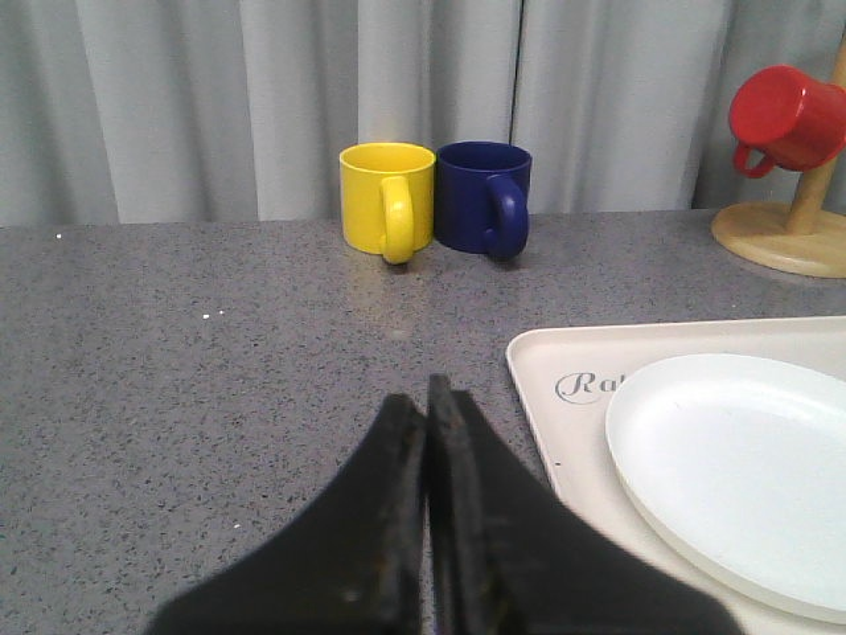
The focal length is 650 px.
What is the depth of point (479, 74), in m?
0.611
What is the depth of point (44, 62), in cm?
61.2
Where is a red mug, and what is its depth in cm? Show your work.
Position in the image: (785, 115)
Edges: (787, 66), (787, 168)
Apparent span = 168 - 66 = 102 px
Real span ≈ 8.2 cm
Depth = focal length · real span / apparent span = 650 · 8.2 / 102 = 52.3 cm
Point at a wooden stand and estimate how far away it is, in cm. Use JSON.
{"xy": [797, 237], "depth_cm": 61.2}
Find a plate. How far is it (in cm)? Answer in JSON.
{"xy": [727, 443], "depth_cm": 38.0}
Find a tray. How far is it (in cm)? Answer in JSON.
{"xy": [569, 371], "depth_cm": 44.2}
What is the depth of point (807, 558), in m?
0.311
